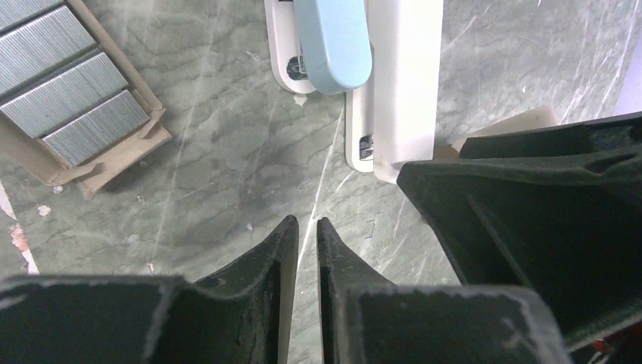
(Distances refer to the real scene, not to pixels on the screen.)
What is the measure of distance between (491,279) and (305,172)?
0.100 meters

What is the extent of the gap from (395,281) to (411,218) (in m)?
0.053

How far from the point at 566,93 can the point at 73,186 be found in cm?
41.2

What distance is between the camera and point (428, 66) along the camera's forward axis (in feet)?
0.485

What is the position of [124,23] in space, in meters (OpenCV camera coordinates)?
(-0.069, -0.056, 0.113)

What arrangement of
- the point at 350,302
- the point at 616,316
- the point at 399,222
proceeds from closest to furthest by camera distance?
the point at 350,302, the point at 616,316, the point at 399,222

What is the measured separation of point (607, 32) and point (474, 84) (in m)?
0.234

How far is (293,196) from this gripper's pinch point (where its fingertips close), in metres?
0.030

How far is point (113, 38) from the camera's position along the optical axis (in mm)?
113

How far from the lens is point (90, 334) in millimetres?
30

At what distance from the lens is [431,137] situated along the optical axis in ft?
0.528

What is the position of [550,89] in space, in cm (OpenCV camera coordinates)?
(21.8, -9.0, 30.7)

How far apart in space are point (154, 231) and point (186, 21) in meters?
0.087

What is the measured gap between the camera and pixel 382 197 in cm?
21.7

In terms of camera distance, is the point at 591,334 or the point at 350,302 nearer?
the point at 350,302

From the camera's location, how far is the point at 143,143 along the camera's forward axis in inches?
4.85

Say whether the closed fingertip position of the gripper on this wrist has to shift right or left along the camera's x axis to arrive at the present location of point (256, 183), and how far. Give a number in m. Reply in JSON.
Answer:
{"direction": "left", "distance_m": 0.025}

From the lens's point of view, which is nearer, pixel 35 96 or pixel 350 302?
pixel 350 302

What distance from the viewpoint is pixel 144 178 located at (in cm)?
13.2

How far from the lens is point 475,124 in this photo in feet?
0.830

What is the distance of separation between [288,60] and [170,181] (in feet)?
0.239

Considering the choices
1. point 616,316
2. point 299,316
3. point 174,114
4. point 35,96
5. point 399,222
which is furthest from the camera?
point 399,222

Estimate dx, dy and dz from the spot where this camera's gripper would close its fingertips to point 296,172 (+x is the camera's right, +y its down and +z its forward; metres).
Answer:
(-0.006, -0.023, 0.023)

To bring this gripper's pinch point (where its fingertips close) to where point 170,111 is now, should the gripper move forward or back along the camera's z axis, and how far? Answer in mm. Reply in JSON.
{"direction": "back", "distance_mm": 19}

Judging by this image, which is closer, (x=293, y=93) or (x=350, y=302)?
(x=350, y=302)

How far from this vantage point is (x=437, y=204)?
12.8cm

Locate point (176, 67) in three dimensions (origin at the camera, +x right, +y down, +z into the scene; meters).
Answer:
(-0.056, -0.045, 0.126)
